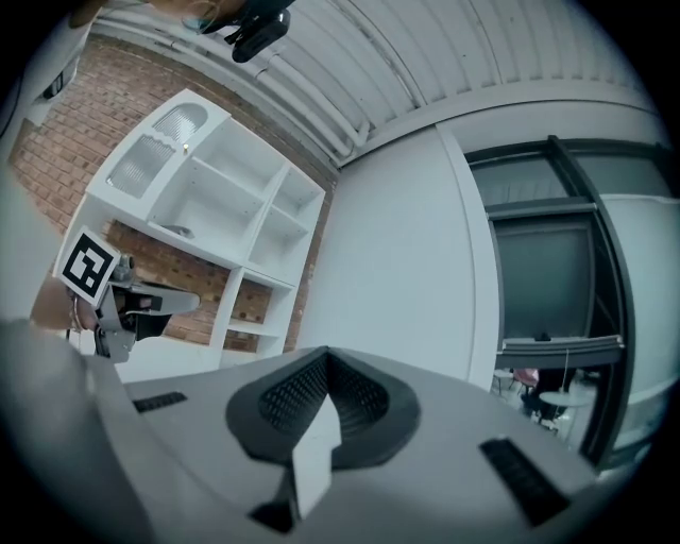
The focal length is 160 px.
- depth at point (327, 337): 93.2 cm.
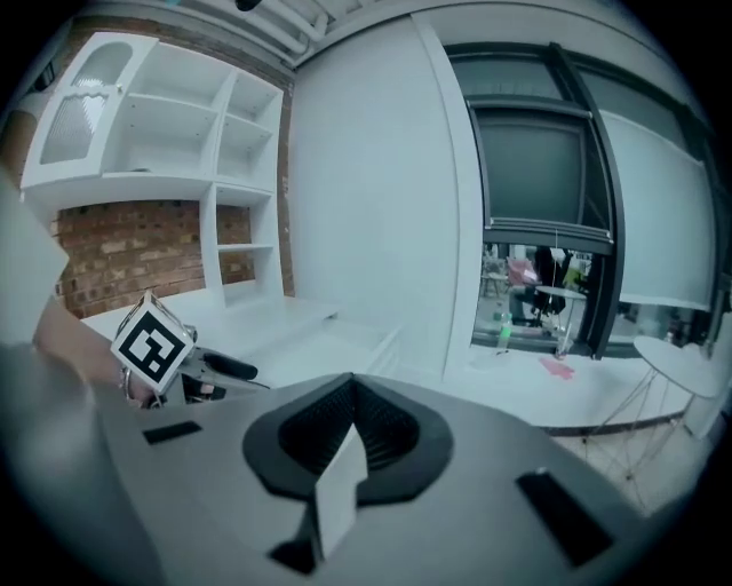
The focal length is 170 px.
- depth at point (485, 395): 67.4 cm.
